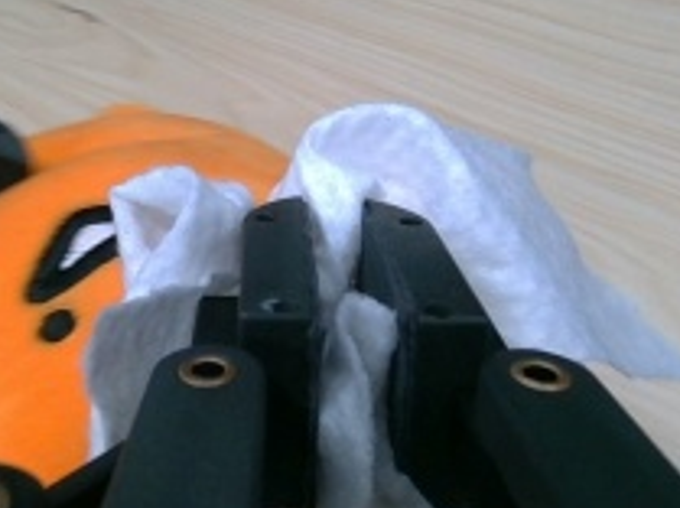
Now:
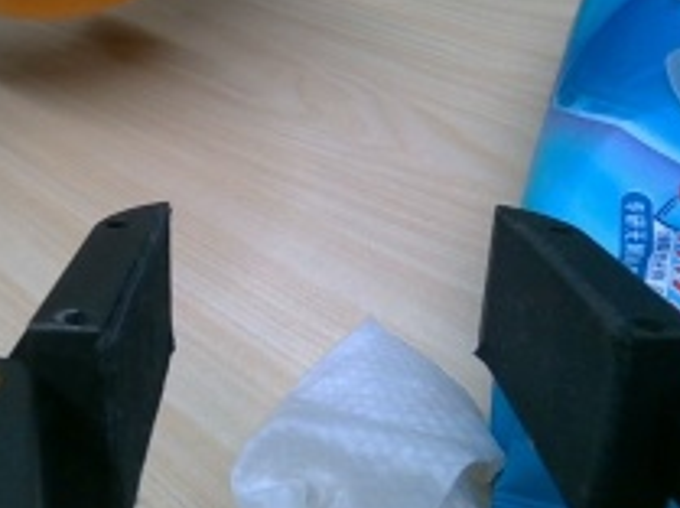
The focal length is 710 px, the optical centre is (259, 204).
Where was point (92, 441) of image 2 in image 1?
on the gripper
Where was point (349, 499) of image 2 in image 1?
out of view
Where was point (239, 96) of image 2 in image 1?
hidden
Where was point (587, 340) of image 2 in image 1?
on the gripper
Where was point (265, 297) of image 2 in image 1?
out of view
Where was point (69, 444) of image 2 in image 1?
on the gripper
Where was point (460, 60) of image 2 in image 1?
out of view
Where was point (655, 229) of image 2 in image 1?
out of view
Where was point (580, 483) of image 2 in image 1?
on the gripper
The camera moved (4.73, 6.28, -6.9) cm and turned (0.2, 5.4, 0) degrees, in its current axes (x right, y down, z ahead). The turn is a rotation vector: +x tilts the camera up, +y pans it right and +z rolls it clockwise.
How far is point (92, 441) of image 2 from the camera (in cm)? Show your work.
In image 1: it moves with the camera, so can't triangulate
Depth ≈ 7.2 cm
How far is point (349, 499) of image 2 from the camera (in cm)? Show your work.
In image 1: out of view, so can't triangulate
Depth ≈ 14.2 cm
